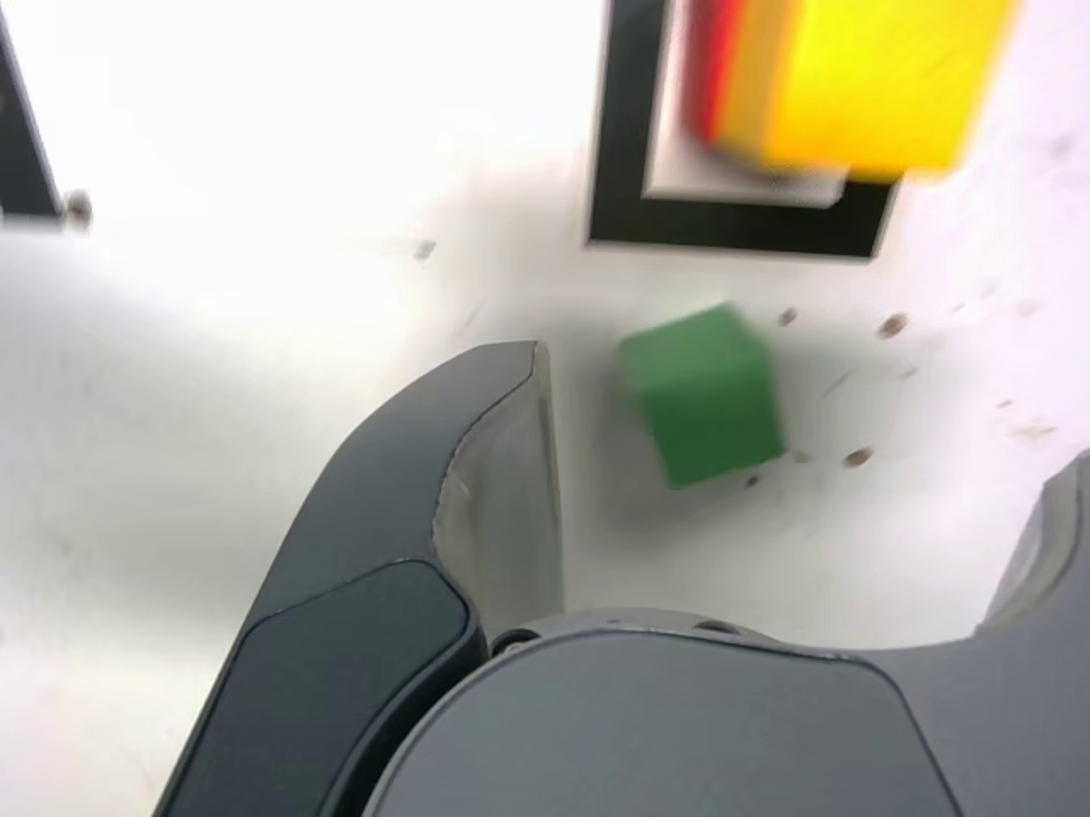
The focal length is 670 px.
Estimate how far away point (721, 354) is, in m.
0.21
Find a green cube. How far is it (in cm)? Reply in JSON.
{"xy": [699, 370], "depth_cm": 20.4}
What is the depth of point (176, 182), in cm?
20.8
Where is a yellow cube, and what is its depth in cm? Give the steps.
Position in the image: (869, 85)
Endpoints: (731, 90), (983, 90)
Apparent size = 983 - 731 = 252 px
Actual size ~ 4.9 cm
Distance = focal length * actual size / apparent size = 670 * 4.9 / 252 = 13.0 cm
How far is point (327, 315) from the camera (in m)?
0.23
